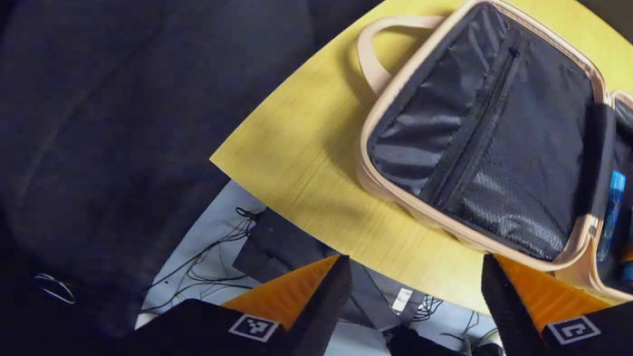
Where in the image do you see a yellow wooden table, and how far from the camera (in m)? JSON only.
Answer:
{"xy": [311, 161], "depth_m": 0.248}

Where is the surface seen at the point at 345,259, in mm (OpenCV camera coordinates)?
(12, 48, 145)

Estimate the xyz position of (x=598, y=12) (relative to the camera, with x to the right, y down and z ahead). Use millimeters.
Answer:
(578, -401, 295)

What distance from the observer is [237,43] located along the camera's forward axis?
1.584 ft

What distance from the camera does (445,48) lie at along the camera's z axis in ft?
0.745

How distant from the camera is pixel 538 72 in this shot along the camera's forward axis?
21.8 centimetres

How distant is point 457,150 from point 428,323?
872mm

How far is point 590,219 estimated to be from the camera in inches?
6.19

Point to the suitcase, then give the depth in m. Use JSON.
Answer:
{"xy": [493, 134], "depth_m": 0.203}

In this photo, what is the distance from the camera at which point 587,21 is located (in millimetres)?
311

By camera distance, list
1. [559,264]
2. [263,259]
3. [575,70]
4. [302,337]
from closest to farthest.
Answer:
1. [302,337]
2. [559,264]
3. [575,70]
4. [263,259]

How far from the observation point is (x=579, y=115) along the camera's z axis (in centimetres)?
20.5

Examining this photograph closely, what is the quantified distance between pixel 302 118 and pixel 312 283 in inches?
7.01

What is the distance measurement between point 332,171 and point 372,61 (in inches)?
4.48

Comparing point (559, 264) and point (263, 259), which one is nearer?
point (559, 264)

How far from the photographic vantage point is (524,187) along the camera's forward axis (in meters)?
0.188

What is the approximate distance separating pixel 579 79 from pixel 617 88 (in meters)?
0.228

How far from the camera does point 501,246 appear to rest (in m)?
0.164
